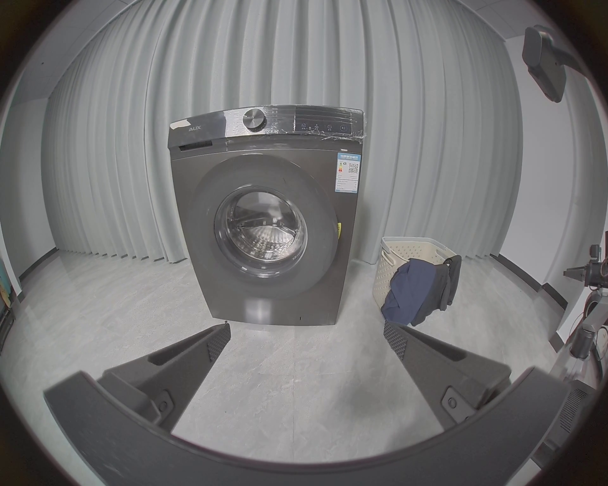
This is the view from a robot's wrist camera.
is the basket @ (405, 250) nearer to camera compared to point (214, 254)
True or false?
False.
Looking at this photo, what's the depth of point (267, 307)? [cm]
Point (267, 307) sits about 65.0 cm away.
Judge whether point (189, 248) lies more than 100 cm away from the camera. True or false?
False.
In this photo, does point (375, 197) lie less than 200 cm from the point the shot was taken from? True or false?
True.
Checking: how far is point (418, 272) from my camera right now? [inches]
The camera is 23.1 in from point (418, 272).
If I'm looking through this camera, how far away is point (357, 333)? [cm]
It's 68.4 cm away.
